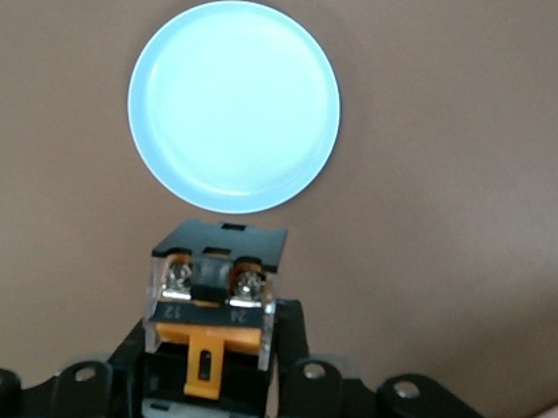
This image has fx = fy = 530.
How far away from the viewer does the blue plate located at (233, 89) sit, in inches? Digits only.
19
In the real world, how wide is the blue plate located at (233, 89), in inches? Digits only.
7
